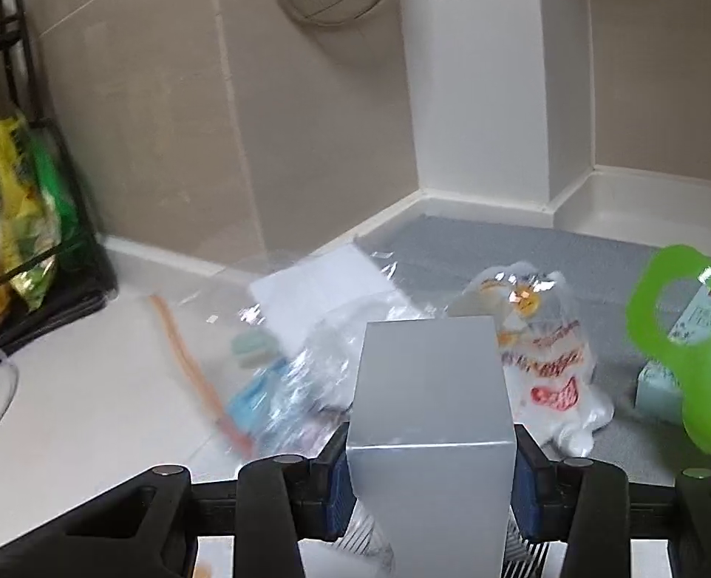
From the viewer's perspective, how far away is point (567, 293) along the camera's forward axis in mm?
411

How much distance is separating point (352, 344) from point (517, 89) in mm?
314

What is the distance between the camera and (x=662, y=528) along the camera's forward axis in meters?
0.08

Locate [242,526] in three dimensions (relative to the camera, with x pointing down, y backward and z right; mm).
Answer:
(37, -79, -19)

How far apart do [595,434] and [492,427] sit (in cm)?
23.2

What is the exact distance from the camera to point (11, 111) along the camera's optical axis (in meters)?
0.63

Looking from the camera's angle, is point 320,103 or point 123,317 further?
point 123,317

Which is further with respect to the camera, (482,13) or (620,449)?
(482,13)

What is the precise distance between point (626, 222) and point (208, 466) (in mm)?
533

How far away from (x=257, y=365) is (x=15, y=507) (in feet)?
0.77

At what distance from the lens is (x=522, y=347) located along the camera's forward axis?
0.38 m

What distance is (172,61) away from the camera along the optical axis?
41.2 centimetres

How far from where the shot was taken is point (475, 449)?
4.55 inches

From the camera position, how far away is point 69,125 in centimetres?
57.6

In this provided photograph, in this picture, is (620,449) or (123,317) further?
(123,317)

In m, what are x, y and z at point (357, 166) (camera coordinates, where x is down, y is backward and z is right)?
(-0.116, -0.514, 0.000)

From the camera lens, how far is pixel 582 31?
52.0 cm

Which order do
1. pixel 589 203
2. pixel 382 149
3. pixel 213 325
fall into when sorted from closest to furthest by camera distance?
pixel 213 325
pixel 382 149
pixel 589 203

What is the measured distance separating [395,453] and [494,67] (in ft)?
1.51

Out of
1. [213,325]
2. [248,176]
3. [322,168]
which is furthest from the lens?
[322,168]

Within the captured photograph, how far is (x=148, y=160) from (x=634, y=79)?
526 millimetres

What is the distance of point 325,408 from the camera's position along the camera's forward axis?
0.992 feet

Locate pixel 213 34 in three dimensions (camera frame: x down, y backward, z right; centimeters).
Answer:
(-18.8, -37.1, -11.2)
